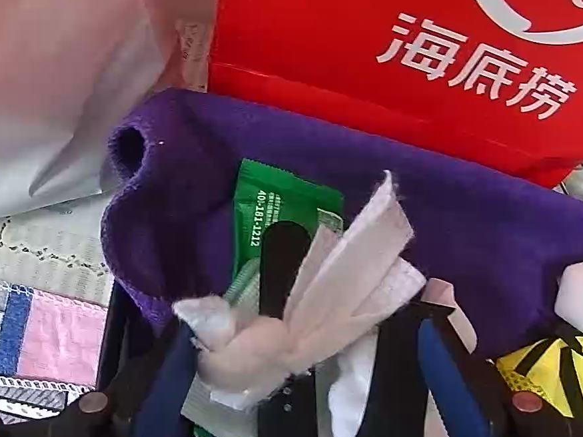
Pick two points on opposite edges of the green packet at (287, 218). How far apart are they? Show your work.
Physical span ≈ 5.2 cm
Edge pixels: (234, 218), (342, 219)
Span in pixels = √((342 − 234)² + (219 − 218)²) = 108 px
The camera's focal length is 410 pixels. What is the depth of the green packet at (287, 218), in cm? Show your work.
Distance = focal length × physical span / span in pixels = 410 × 5.2 / 108 = 19.7 cm
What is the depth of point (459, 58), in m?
0.15
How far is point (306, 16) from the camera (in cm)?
14.1
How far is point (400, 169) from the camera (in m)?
0.20
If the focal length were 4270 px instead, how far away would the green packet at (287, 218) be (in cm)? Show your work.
Distance = focal length × physical span / span in pixels = 4270 × 5.2 / 108 = 205.6 cm
